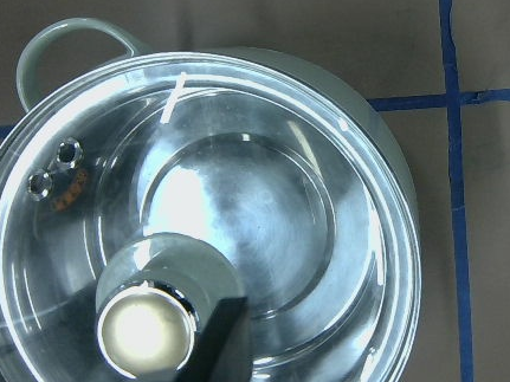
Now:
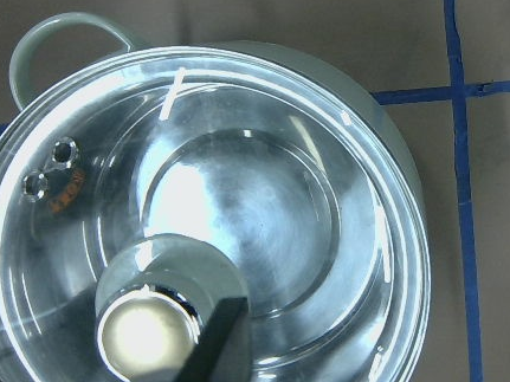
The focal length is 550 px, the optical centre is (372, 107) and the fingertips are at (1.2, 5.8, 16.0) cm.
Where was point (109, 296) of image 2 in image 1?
[109, 292]
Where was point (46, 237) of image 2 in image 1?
[48, 235]
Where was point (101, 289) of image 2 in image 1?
[101, 285]
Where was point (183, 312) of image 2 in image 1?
[180, 308]
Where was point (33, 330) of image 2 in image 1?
[34, 326]
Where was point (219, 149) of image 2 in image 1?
[218, 152]
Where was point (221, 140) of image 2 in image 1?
[221, 143]
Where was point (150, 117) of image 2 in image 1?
[152, 120]
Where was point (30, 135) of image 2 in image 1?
[35, 136]
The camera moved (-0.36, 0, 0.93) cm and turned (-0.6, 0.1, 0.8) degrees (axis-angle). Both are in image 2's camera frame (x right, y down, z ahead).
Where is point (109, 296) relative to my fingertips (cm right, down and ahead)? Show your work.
Same point in image 1: (109, 292)
Lens distortion: small
With the camera's turn undone = (109, 292) rotated by (0.6, -0.1, -0.8) degrees = (111, 289)
Parallax in y = 289 - 296 = -7 px, too small to triangulate
Estimated depth ≈ 24.1 cm
Right of the camera = (x - centre x) · depth / focal length = (109 - 372) · 24.1 / 550 = -11.5 cm
Down from the camera = (y - centre y) · depth / focal length = (296 - 107) · 24.1 / 550 = 8.3 cm
From the fingertips = (right, down, depth) - fingertips = (-11.5, 8.3, 24.1) - (1.2, 5.8, 16.0) = (-12.7, 2.5, 8.1) cm
If I closed now, would that point be between the fingertips? no
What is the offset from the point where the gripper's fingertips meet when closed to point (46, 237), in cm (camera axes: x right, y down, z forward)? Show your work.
Same point in image 1: (48, 235)
Lens distortion: small
With the camera's turn undone = (48, 235) rotated by (0.6, -0.1, -0.8) degrees = (49, 234)
Parallax in x = 49 - 46 = 3 px, too small to triangulate
Estimated depth ≈ 31.4 cm
Right of the camera = (x - centre x) · depth / focal length = (46 - 372) · 31.4 / 550 = -18.6 cm
Down from the camera = (y - centre y) · depth / focal length = (237 - 107) · 31.4 / 550 = 7.4 cm
From the fingertips = (right, down, depth) - fingertips = (-18.6, 7.4, 31.4) - (1.2, 5.8, 16.0) = (-19.8, 1.6, 15.4) cm
If I closed now, would that point be between the fingertips? no
